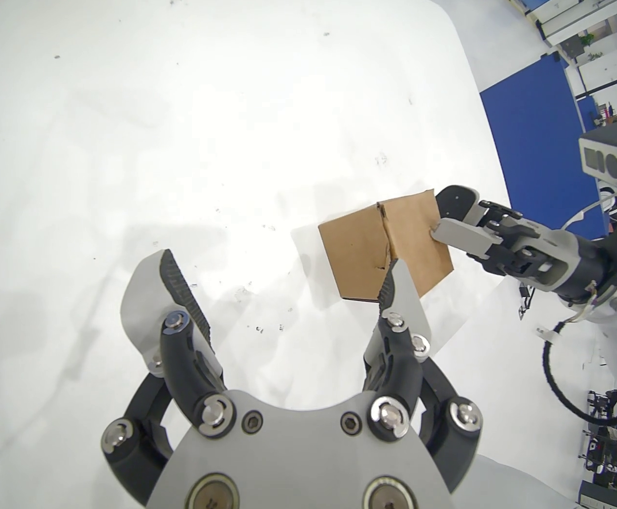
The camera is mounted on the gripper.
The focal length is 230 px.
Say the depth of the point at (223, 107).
20 centimetres
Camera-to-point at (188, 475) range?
5 centimetres
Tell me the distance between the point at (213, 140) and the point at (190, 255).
10 centimetres
